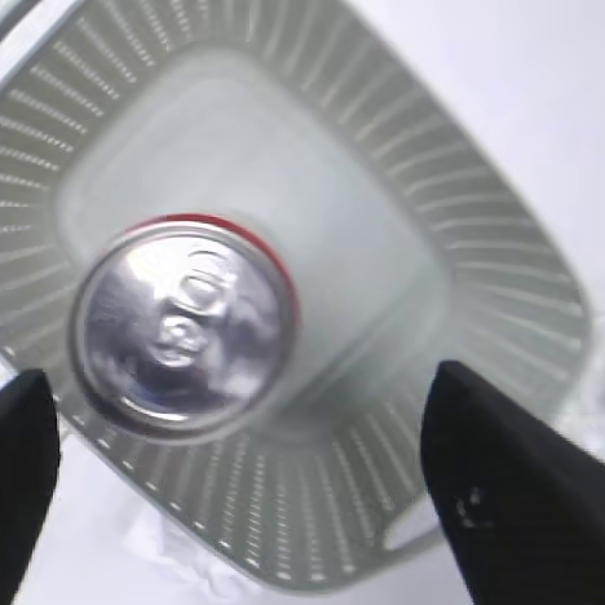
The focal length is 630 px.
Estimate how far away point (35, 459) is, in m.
0.11
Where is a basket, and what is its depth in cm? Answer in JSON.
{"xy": [481, 244], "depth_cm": 24.0}
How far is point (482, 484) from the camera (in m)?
0.10
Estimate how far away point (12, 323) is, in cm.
23.7
